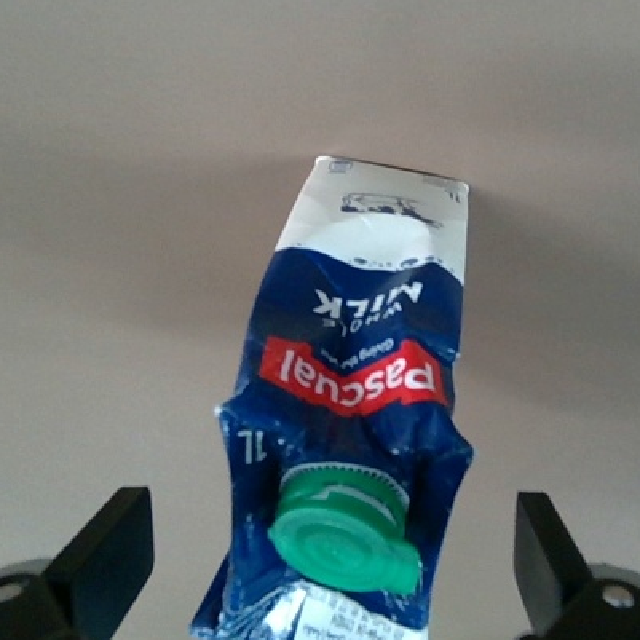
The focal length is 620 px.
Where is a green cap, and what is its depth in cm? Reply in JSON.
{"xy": [339, 525], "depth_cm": 14.0}
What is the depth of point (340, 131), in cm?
29.2
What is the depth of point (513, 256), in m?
0.313
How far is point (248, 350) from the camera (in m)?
0.163
